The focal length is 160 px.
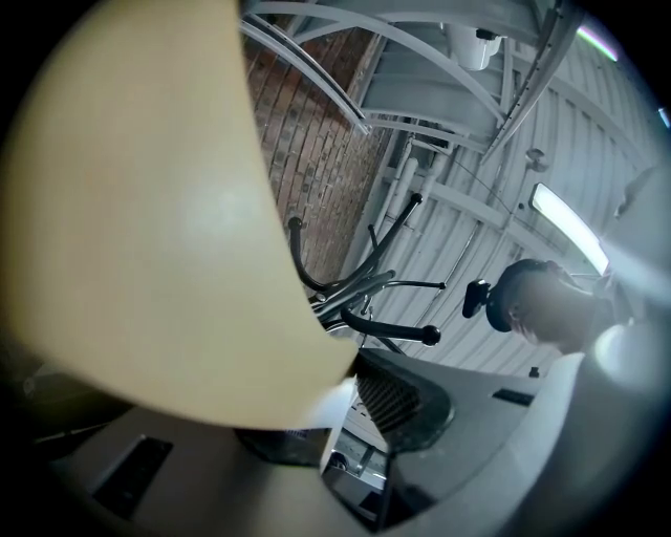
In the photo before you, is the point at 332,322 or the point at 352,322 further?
the point at 332,322

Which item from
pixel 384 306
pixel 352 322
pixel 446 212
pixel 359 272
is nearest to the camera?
pixel 352 322

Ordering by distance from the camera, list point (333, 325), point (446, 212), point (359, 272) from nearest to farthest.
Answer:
1. point (333, 325)
2. point (359, 272)
3. point (446, 212)

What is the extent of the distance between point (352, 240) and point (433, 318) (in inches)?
48.07

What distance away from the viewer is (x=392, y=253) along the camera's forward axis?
1261mm

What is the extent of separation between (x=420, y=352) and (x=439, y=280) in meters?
0.952

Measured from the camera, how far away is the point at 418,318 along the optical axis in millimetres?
1636

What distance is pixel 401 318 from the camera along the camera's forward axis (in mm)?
1747

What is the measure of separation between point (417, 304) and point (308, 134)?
175.2 centimetres

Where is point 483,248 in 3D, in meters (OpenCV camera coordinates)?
(1.362, -0.204, 1.154)

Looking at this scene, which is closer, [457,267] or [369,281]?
[369,281]

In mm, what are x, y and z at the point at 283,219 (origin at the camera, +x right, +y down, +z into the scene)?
(-248, -233, 692)

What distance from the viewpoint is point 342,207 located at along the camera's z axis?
103.9cm

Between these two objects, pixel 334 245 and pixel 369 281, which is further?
pixel 334 245

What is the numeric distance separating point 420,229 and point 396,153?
0.759 metres

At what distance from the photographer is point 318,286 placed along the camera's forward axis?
204 mm

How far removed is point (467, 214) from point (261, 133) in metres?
1.644

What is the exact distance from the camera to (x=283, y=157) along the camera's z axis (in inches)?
20.59

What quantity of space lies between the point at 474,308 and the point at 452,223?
1.327 metres

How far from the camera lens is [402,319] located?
5.719 feet

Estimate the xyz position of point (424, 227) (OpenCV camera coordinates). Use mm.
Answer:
(852, -421, 1412)

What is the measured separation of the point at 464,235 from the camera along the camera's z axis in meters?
1.233

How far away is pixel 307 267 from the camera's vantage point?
3.502 feet
